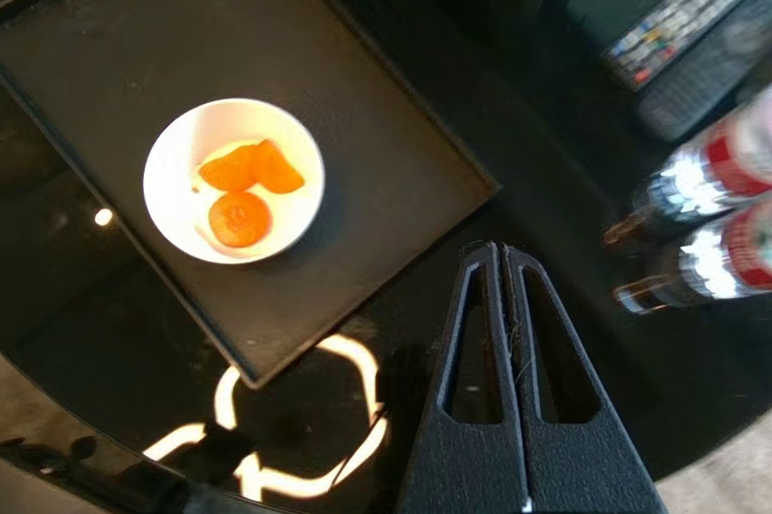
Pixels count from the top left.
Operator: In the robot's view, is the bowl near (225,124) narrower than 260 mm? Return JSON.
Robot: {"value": true}
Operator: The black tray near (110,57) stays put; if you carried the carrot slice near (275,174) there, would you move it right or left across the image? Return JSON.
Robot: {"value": "left"}
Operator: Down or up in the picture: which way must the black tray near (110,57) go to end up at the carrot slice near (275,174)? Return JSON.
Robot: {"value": "down"}
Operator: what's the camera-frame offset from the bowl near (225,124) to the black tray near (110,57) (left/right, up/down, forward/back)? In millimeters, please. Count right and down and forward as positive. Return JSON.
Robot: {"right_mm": -107, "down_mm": -63, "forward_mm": 27}
